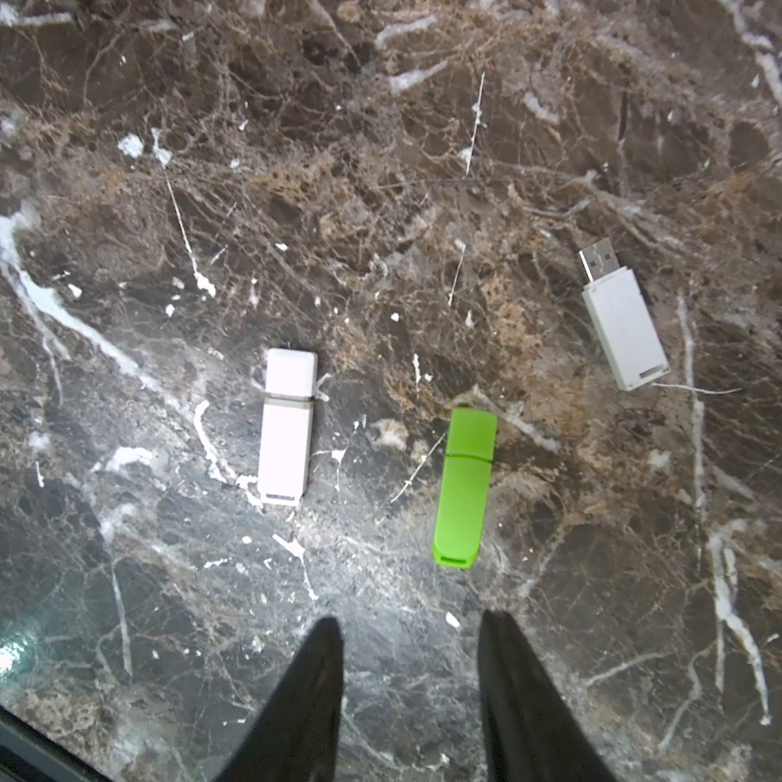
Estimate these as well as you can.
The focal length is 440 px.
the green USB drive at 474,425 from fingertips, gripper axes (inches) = right: 0.9; up: 0.0; forward: 3.3
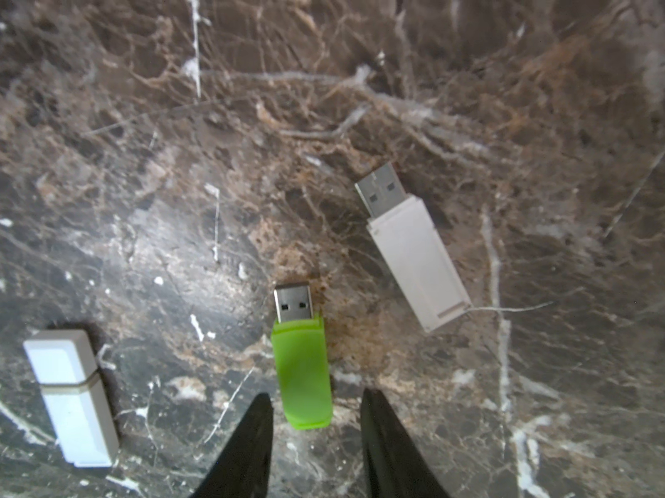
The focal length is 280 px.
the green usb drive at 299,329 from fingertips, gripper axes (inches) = left: 0.3; up: 0.9; forward: 0.4
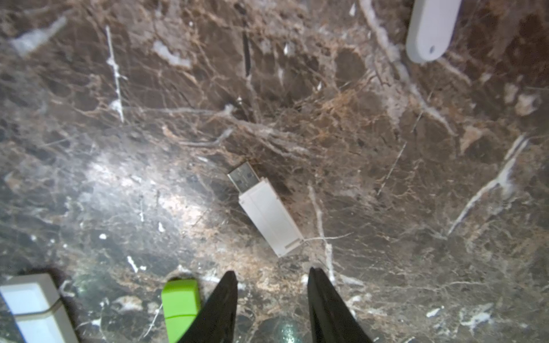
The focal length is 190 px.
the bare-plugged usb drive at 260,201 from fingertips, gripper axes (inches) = left: 0.3; up: 1.2; forward: 0.7
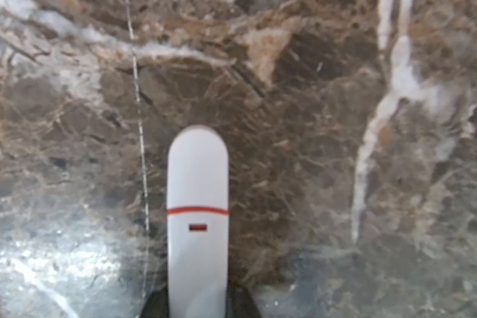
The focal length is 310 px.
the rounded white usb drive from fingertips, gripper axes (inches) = left: 0.0; up: 1.1; forward: 0.2
